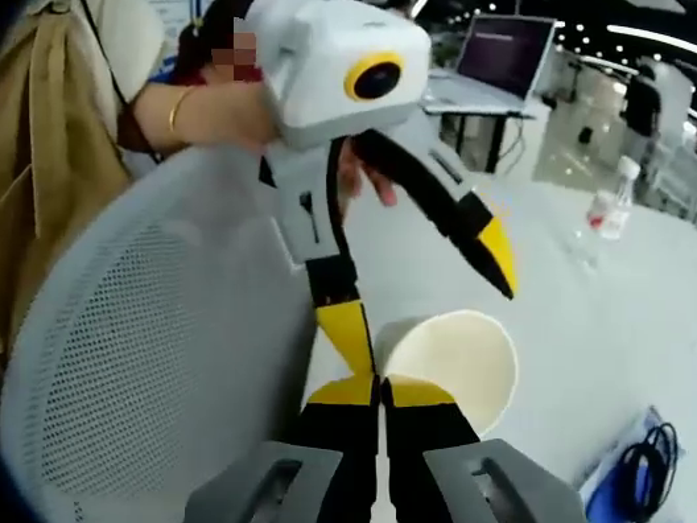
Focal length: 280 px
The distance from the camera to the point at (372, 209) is 41.8 cm.
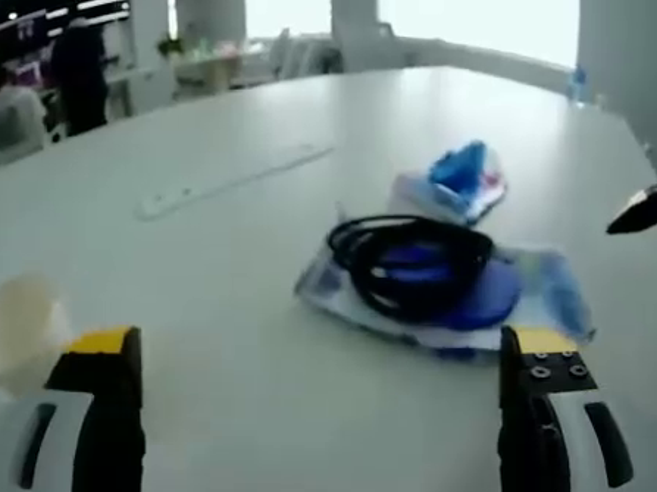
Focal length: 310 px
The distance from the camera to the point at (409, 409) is 15.3 cm.
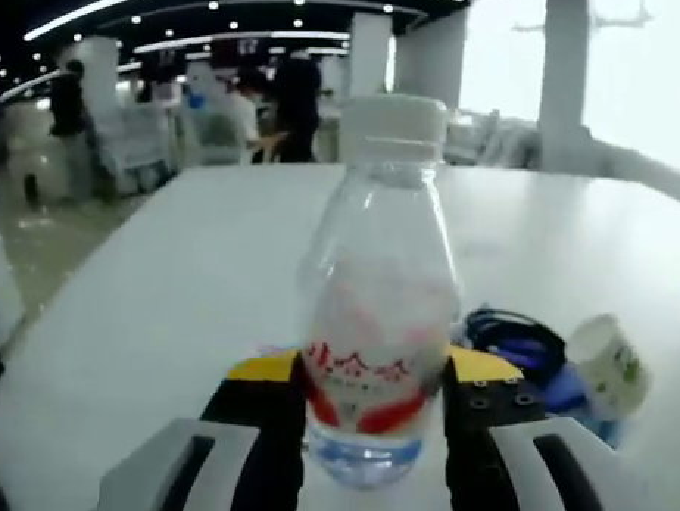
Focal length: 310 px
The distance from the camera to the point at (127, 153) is 208.0 cm.
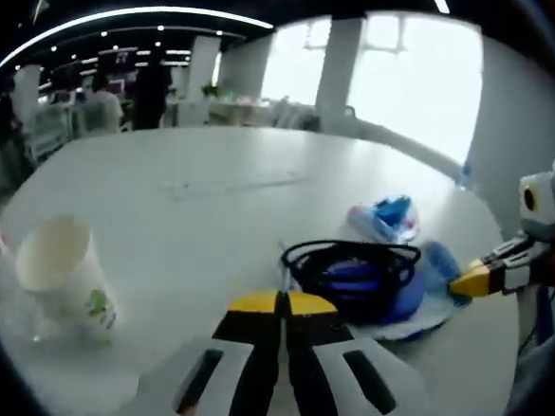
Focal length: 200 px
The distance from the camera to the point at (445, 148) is 150.2 cm.
